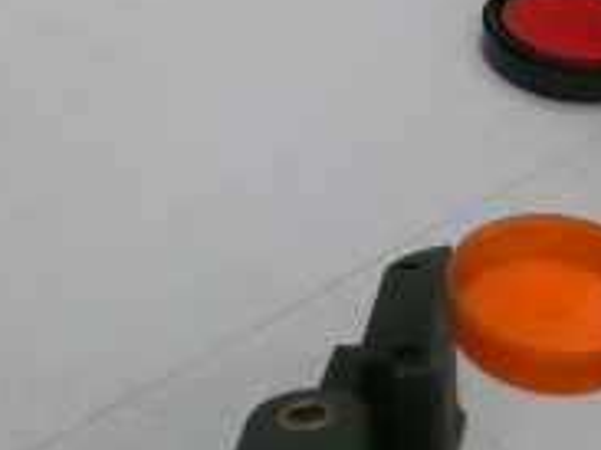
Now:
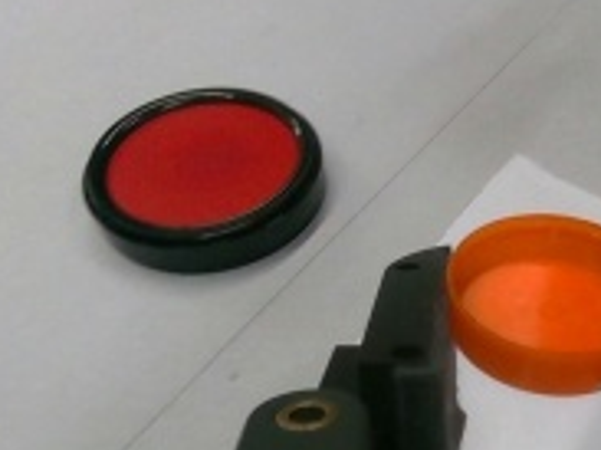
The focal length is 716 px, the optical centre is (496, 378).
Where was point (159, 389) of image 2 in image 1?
[527, 160]
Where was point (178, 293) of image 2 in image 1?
[542, 106]
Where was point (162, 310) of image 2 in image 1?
[530, 113]
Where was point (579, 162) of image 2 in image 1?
out of view
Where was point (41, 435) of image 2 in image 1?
[439, 165]
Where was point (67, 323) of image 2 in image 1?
[458, 103]
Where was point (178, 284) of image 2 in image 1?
[542, 100]
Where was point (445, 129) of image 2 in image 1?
out of view
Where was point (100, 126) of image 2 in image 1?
out of view
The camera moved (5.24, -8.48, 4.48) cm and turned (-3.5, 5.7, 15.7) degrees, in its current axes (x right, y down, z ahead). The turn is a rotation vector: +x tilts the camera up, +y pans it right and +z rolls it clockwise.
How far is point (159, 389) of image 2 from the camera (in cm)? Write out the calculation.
Match in image 1: (527, 160)
Lens distortion: small
With the camera's turn undone = (527, 160) rotated by (3.5, -5.7, -15.7) degrees = (389, 120)
Parallax in y = 120 - 389 = -269 px
Pixels from centre = 120 - 378 = -258 px
Depth = (focal length * move down - pixels from centre * move ahead) / parallax = (716 * (-8.48) - (-258) * 4.48) / (-269) = (-6071.68 - (-1155.84)) / (-269) = -4915.84 / (-269) = 18.3 cm
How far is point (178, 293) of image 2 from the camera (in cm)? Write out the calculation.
Match in image 1: (542, 106)
Lens distortion: small
With the camera's turn undone = (542, 106) rotated by (3.5, -5.7, -15.7) degrees = (388, 61)
Parallax in y = 61 - 293 = -232 px
Pixels from centre = 61 - 378 = -317 px
Depth = (focal length * move down - pixels from centre * move ahead) / parallax = (716 * (-8.48) - (-317) * 4.48) / (-232) = (-6071.68 - (-1420.16)) / (-232) = -4651.52 / (-232) = 20.0 cm
